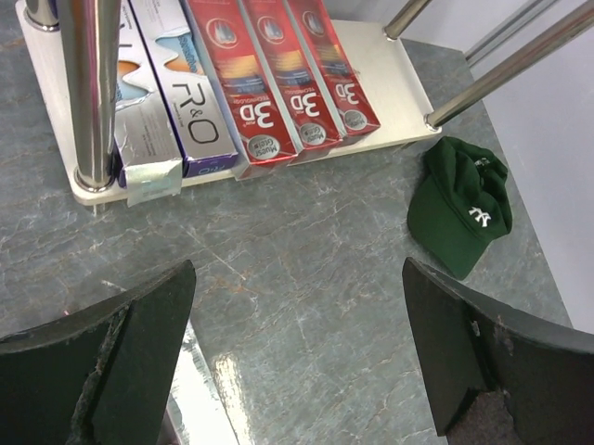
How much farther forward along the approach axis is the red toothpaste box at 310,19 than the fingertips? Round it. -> About 38 cm
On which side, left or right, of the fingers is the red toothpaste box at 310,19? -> Right
